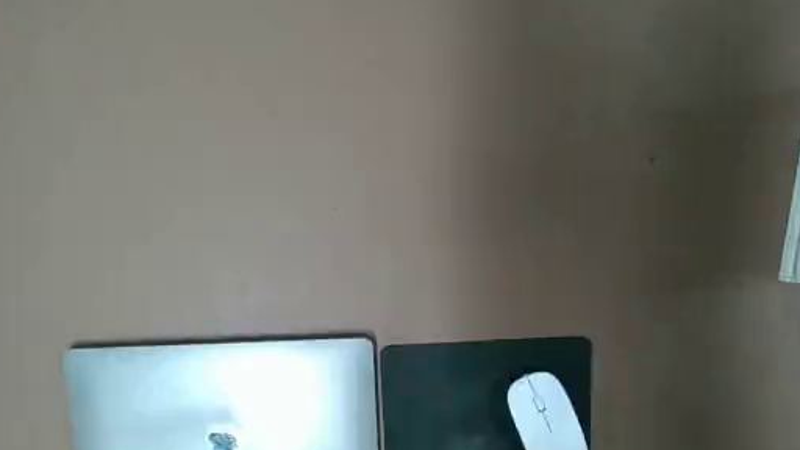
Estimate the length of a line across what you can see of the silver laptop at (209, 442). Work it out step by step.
True size ≈ 30.4 cm
Opposite edges: (75, 447), (376, 436)
Size in pixels = √((376 − 75)² + (447 − 436)²) = 301 px
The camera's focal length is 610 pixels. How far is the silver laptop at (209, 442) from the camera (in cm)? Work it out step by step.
Depth = focal length × true size ÷ size in pixels = 610 × 30.4 ÷ 301 = 61.6 cm
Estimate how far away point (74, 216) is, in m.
0.575
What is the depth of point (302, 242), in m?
0.580
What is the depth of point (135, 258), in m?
0.582
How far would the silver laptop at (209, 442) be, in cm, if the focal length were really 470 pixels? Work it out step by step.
Depth = focal length × true size ÷ size in pixels = 470 × 30.4 ÷ 301 = 47.5 cm
